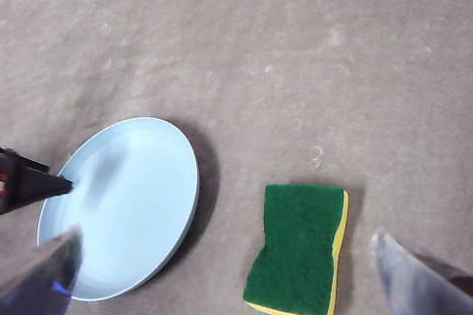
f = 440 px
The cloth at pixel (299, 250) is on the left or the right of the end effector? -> The answer is right.
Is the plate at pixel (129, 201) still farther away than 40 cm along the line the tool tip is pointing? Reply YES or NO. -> NO
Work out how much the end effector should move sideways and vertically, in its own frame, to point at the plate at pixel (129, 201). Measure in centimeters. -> Shift 11 cm left and 15 cm down.
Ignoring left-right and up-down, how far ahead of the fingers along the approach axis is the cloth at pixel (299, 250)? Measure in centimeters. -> Something like 17 cm.
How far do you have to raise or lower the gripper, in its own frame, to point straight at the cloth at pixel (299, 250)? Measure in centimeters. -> It's 12 cm down.
